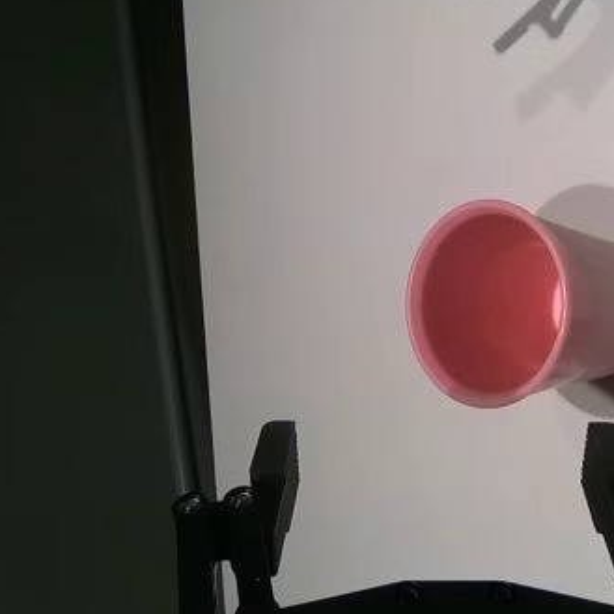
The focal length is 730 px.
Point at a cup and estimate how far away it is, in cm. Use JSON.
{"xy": [523, 303], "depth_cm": 29.5}
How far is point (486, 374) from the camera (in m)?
0.255
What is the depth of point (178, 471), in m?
0.769
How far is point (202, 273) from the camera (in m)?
0.536
